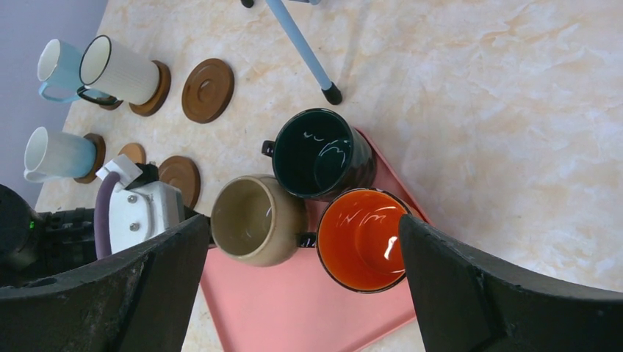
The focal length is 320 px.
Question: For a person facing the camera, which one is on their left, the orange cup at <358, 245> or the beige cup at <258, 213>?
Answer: the orange cup

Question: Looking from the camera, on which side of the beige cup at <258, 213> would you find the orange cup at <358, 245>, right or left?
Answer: right

